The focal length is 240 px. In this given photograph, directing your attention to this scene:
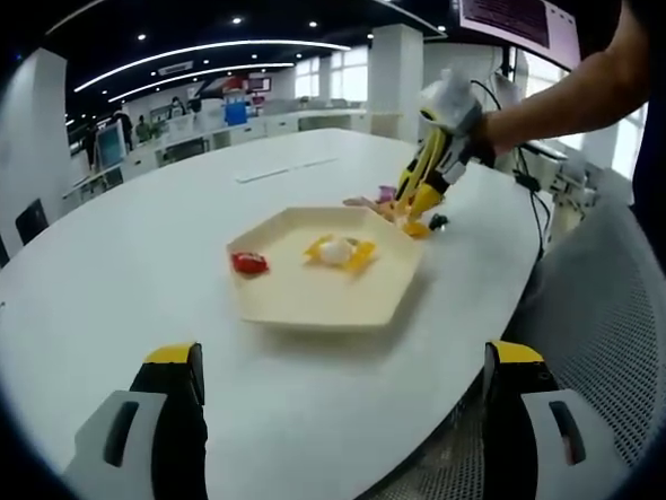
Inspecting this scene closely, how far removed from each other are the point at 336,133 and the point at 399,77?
138.33 inches

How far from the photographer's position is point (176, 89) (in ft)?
14.404

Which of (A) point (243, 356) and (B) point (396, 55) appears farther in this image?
(B) point (396, 55)

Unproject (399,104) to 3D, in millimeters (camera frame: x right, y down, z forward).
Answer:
(1172, -2603, 3581)

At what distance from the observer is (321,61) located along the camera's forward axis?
4.787 m

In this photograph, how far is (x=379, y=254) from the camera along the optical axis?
291 mm

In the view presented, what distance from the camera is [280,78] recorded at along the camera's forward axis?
5082mm

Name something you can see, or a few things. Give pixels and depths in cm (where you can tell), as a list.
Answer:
- mesh chair (605, 315)
- red candy (251, 262): 25.5 cm
- yellow-wrapped candy (341, 252): 26.7 cm
- cream hexagonal tray (300, 299): 23.3 cm

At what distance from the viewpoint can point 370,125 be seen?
3.104 metres

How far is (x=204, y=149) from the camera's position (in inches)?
111.95

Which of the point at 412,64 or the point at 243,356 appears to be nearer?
the point at 243,356

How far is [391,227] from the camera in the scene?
29.3cm

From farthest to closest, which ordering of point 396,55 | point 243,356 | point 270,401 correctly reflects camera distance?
1. point 396,55
2. point 243,356
3. point 270,401

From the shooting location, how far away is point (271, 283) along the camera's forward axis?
9.91 inches

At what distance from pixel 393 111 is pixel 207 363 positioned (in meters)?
4.607

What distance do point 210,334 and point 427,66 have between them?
535.9 centimetres

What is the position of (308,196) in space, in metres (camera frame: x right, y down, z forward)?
(-0.047, -0.102, 0.449)

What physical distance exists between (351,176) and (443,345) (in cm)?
44.5
